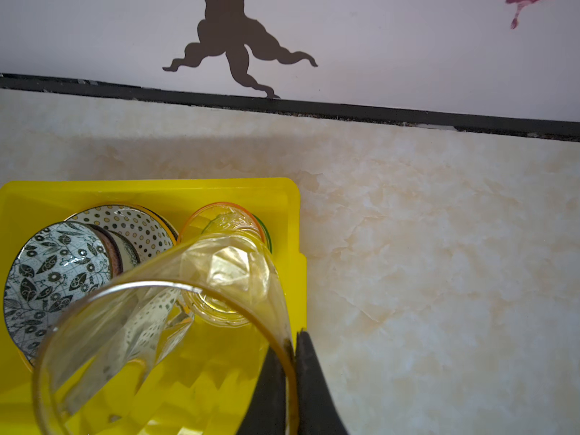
Between point 23,291 and point 260,131, the lens is nearest to point 23,291.
Between point 149,227 and point 197,67, the lens is nearest to point 149,227.
The camera sees point 567,173 at a depth of 34.2 cm.
Along the camera's viewing axis, point 292,77 is 38.0 cm out.
